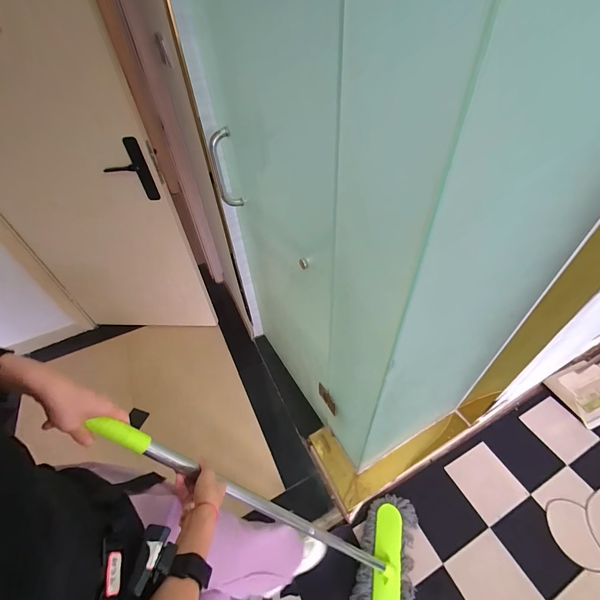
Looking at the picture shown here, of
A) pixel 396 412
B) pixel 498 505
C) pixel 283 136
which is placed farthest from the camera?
pixel 498 505

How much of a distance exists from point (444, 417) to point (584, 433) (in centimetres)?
64.1

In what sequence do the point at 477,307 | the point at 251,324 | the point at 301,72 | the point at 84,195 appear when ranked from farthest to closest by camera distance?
the point at 251,324 > the point at 84,195 > the point at 477,307 > the point at 301,72

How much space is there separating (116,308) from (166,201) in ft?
2.93

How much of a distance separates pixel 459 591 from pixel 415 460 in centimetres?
38.3

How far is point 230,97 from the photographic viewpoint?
0.88 meters

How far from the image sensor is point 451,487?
1.18 metres

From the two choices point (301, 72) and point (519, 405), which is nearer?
point (301, 72)

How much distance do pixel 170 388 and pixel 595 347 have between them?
2144 mm

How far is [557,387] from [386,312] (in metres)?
1.14

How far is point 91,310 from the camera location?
176.9cm

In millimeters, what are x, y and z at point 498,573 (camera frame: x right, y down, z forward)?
(668, 921, 986)

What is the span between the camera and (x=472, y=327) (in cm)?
79.5

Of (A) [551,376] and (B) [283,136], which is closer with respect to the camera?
(B) [283,136]

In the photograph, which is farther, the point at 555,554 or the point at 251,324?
the point at 251,324

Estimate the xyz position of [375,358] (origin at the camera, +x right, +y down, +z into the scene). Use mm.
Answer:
(228, 179, 888)

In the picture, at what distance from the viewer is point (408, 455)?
1.17 meters

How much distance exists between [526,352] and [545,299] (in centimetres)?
18.7

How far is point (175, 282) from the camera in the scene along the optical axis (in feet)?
5.62

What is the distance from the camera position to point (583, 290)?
714 mm

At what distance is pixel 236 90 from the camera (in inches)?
32.14

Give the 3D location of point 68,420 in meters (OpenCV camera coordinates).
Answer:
(-0.308, 0.161, 0.390)

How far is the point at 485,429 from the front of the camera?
1293 mm
